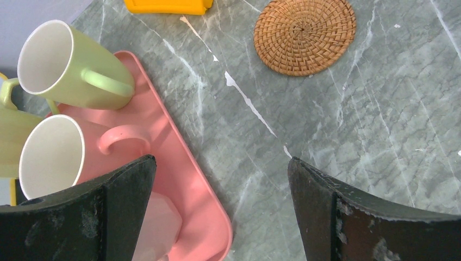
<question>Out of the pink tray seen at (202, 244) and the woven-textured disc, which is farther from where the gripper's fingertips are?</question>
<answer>the woven-textured disc</answer>
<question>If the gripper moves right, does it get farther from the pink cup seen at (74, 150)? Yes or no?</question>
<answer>yes</answer>
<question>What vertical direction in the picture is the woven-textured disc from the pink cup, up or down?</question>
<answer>up</answer>
